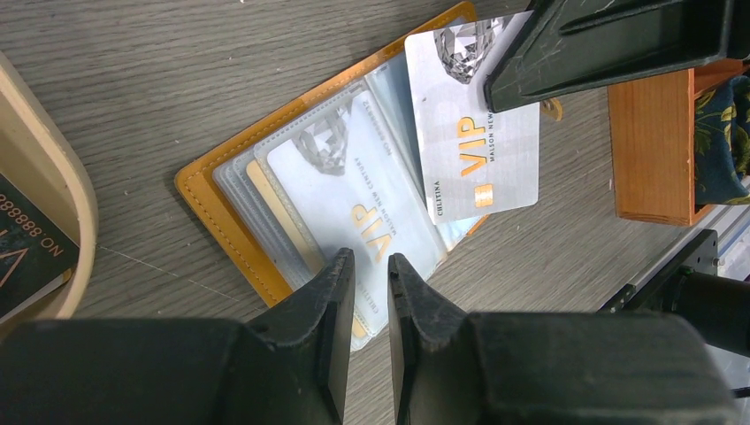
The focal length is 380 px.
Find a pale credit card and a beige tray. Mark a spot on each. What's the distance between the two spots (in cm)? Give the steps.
Pale credit card: pixel (478, 143), depth: about 16.8 cm
Beige tray: pixel (40, 163), depth: about 10.8 cm
Gap across the image: about 14.2 cm
Depth gap = 16.8 - 10.8 = 6.0 cm
Distance = sqrt(gap across the image^2 + depth gap^2) = sqrt(14.2^2 + 6.0^2) = 15.4 cm
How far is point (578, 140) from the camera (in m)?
0.261
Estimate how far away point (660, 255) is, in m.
0.359
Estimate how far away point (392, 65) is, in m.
0.164
